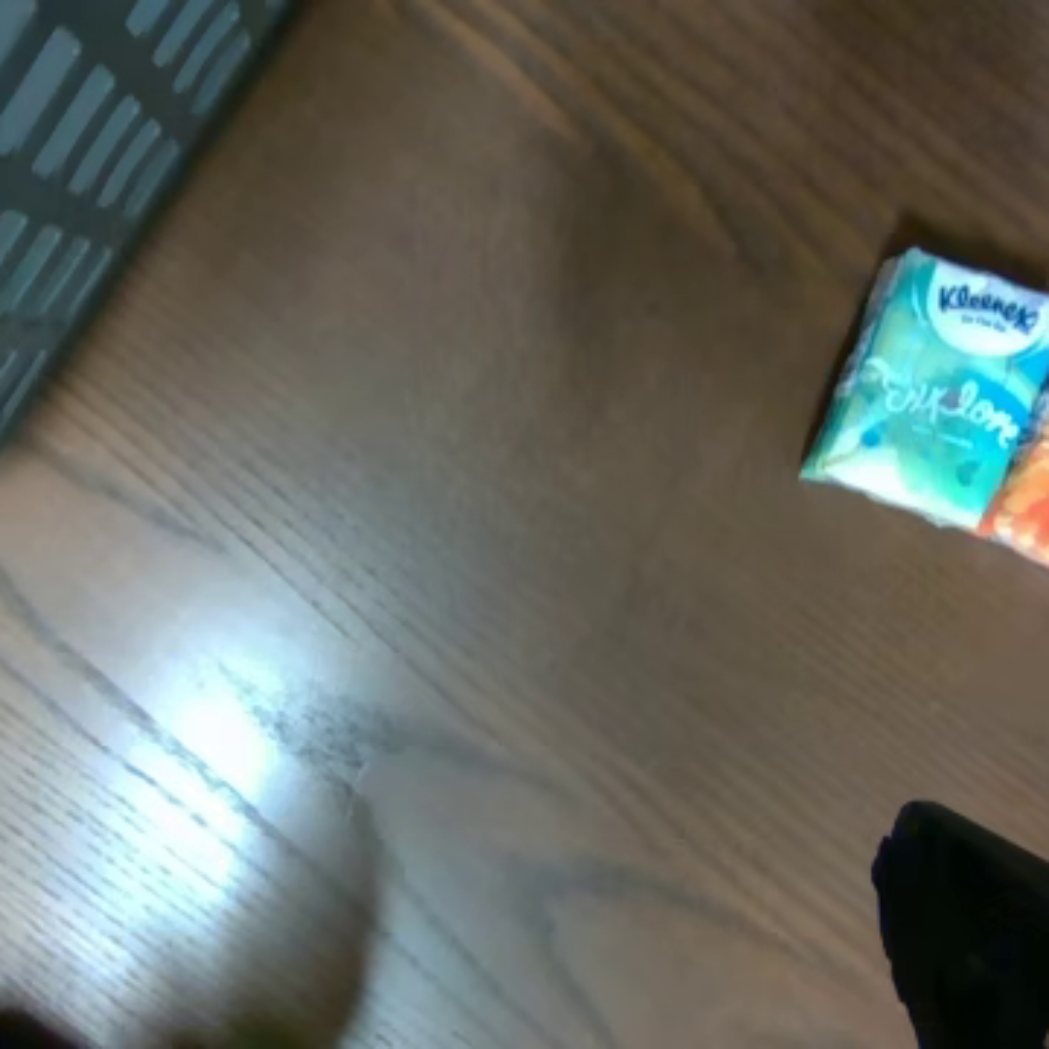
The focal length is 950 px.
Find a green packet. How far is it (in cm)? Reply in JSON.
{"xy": [925, 426], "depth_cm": 28.4}
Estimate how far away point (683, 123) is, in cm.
30.8
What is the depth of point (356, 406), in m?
0.324
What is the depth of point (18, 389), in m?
0.307
